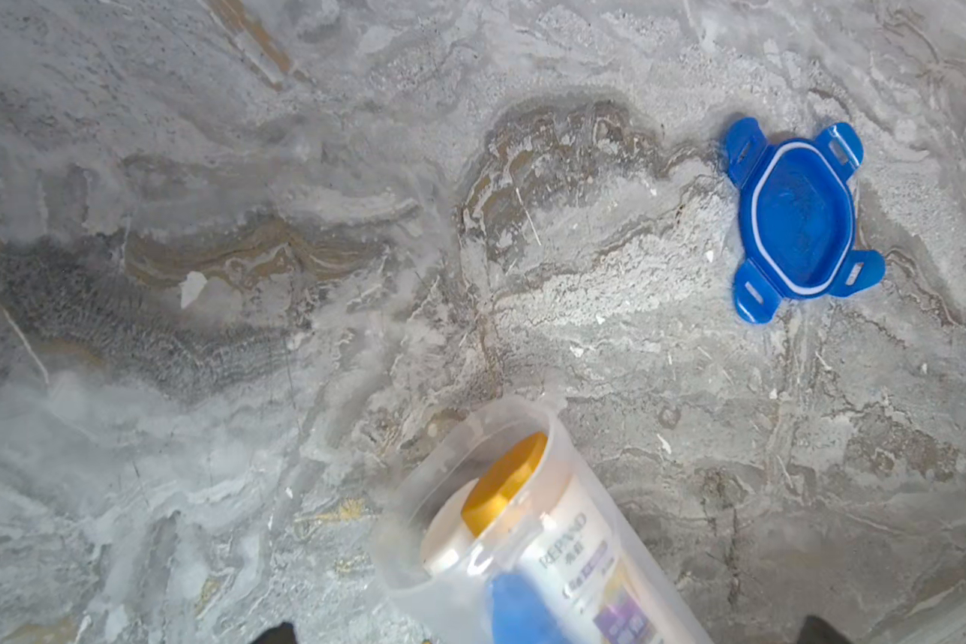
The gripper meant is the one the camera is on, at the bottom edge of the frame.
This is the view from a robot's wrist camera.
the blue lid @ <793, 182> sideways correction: right 14.4 centimetres
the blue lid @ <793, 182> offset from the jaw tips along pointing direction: 23.9 centimetres
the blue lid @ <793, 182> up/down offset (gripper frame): up 4.1 centimetres
